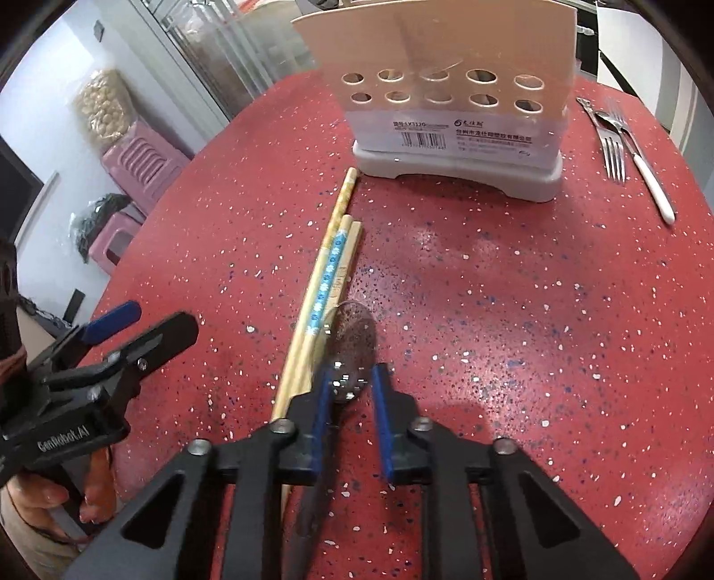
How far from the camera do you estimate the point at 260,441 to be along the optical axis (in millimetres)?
69

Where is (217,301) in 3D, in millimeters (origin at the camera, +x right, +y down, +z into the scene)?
(-100, -2, 191)

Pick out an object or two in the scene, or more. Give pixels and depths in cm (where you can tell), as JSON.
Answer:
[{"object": "beige utensil holder", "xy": [450, 84], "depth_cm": 9.8}, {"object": "dark spoon", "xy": [352, 339], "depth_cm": 13.5}, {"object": "white-handled utensil", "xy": [651, 188]}, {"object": "fork", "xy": [614, 147]}]

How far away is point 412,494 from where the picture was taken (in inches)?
3.92

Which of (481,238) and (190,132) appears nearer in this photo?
(481,238)

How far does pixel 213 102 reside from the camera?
0.750 m

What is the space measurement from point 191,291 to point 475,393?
223 millimetres

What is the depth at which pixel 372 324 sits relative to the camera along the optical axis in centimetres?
14.0

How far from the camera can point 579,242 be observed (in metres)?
0.119

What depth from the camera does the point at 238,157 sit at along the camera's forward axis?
0.302 m

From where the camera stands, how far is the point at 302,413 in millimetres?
88

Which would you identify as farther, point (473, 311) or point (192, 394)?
point (192, 394)

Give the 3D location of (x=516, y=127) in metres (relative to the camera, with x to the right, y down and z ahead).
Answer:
(0.089, -0.094, 0.103)

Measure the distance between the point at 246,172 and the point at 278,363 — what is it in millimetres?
231

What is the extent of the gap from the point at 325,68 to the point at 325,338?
0.159 meters

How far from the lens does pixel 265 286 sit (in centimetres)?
18.0

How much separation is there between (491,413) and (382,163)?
17.0 cm

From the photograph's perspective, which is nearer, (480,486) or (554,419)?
(480,486)
